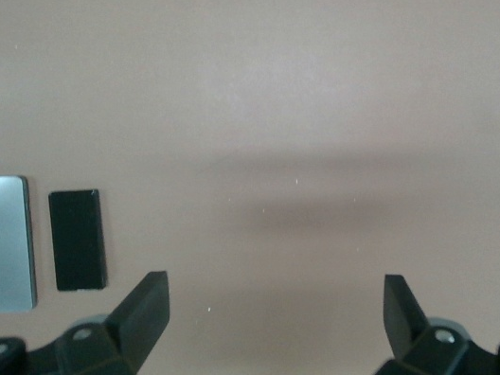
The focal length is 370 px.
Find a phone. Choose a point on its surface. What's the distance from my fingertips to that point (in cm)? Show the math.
Where the fingertips would meet: pixel (280, 282), depth ≈ 16.4 cm
Phone: pixel (80, 261), depth ≈ 56.0 cm
Ahead = object depth - fingertip depth = 56.0 - 16.4 = 39.6 cm
Right of the fingertips ≈ -33.6 cm
Down from the fingertips ≈ 11.4 cm
Straight-line distance = √(ahead² + right² + down²) = √(39.6² + (-33.6)² + 11.4²) = 53.2 cm
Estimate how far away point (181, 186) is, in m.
0.563
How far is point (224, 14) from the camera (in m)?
0.542
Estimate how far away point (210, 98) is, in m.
0.553
